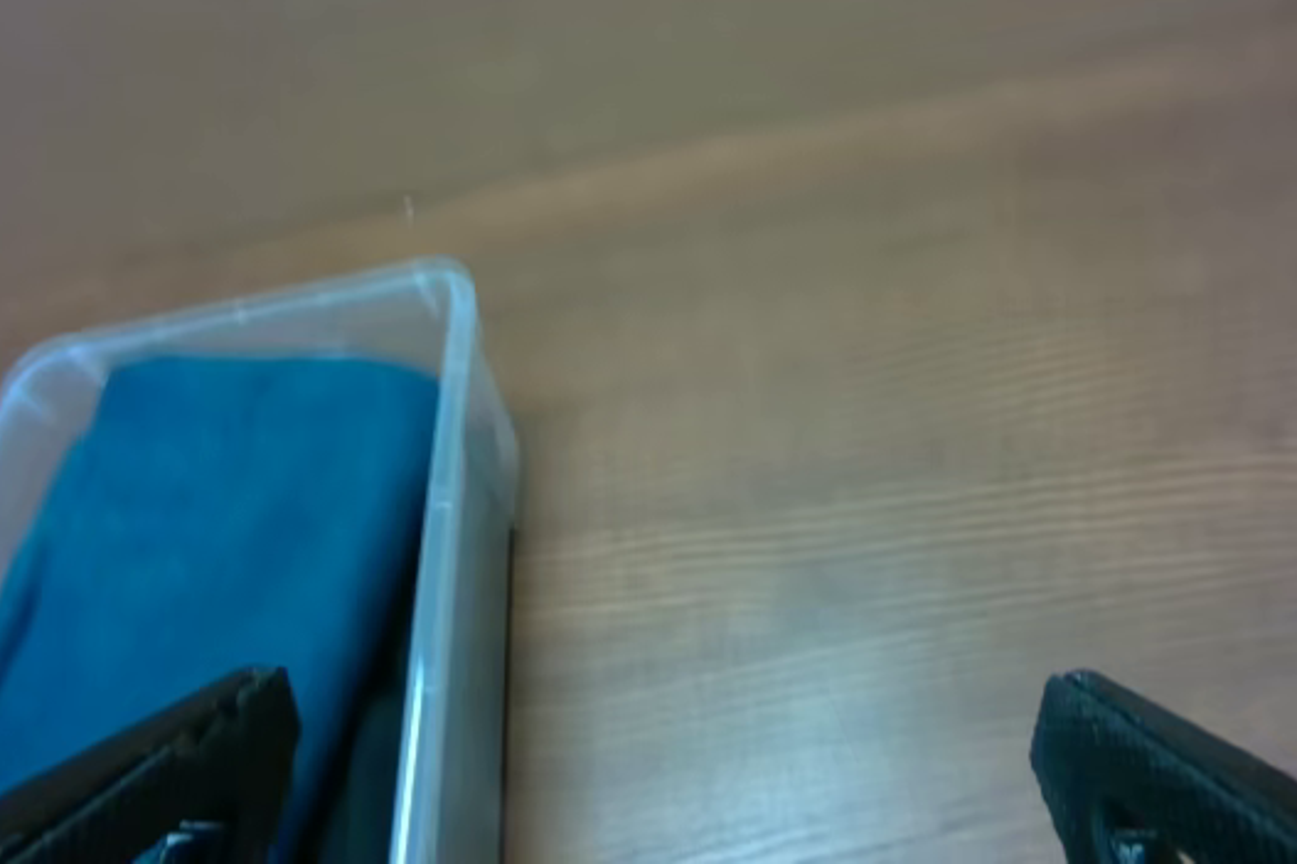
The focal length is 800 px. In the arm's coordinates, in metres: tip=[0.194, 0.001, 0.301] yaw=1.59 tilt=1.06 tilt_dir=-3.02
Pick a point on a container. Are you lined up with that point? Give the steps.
Container: pixel (395, 311)
Going straight down, the gripper lands: below the image
Error right in the image ~ -0.198 m
Error up in the image ~ 0.291 m
Image right, in the arm's axes = (cos(yaw), sin(yaw)) = (cos(1.59), sin(1.59)) = (-0.019, 1.000)
Image up, in the arm's axes = (-sin(yaw), cos(yaw)) = (-1.000, -0.019)
Move = error right * image right + error up * image up = -0.198 * (-0.019, 1.000) + 0.291 * (-1.000, -0.019) = (-0.287, -0.204) m
Goal = tip + move = (0.194, 0.001) + (-0.287, -0.204) = (-0.093, -0.203) m
Distance to move = sqrt((-0.287)**2 + (-0.204)**2) = 0.352 m
Lined up (within 0.02 m)? 0.352 >= 0.02, so no
